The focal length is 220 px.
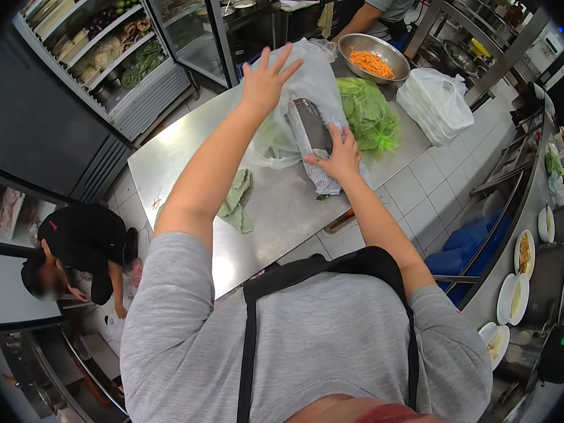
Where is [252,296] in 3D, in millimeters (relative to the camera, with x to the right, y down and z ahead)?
(-30, 87, 209)

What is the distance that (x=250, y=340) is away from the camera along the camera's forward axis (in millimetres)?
163

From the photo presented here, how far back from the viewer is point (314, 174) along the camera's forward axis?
1.598 ft

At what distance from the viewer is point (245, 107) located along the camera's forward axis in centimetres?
29.9

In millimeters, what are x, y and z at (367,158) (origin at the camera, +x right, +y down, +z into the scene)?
(227, -142, 536)

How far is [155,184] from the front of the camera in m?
0.517

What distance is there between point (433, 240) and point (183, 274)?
1.638 metres

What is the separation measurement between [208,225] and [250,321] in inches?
5.25

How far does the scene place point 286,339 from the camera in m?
0.173

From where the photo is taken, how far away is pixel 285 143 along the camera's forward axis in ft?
1.559

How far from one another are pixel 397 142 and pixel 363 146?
0.334 feet

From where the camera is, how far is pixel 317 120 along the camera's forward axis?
1.510ft

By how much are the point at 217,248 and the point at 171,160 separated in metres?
0.286

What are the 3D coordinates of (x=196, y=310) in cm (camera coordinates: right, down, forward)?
(-7.7, 8.8, 16.9)

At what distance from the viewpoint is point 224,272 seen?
45.3cm

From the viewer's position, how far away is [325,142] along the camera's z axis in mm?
463
